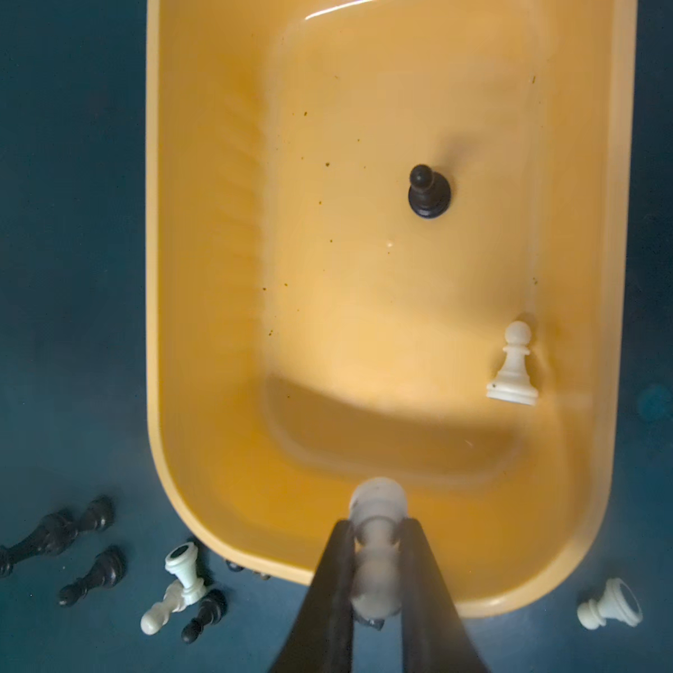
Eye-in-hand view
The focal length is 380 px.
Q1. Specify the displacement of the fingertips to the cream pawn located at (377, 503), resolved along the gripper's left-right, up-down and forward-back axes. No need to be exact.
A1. Right: 3mm, then up: 13mm, then forward: 1mm

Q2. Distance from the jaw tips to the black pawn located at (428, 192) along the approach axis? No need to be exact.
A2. 110mm

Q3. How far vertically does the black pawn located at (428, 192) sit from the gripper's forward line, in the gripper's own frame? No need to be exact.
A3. Up: 65mm

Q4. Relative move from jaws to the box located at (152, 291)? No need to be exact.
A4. Left: 83mm, then up: 36mm, then forward: 74mm

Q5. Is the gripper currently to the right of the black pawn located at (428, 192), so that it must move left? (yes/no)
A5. No

